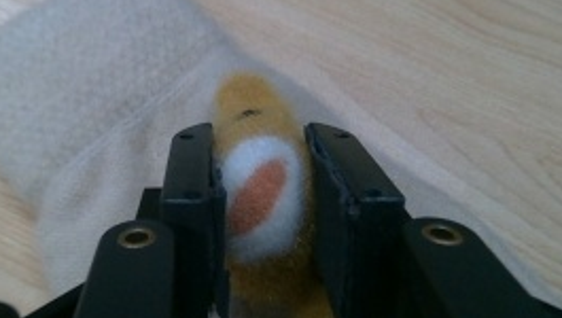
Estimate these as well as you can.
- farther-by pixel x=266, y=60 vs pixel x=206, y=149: 6.7 cm.
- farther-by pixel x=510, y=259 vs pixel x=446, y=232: 7.5 cm.
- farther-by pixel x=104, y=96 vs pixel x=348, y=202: 6.4 cm.
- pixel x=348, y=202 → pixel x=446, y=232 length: 1.5 cm.
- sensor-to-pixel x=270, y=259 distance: 9.3 cm.
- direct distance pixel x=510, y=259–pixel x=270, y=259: 9.1 cm.
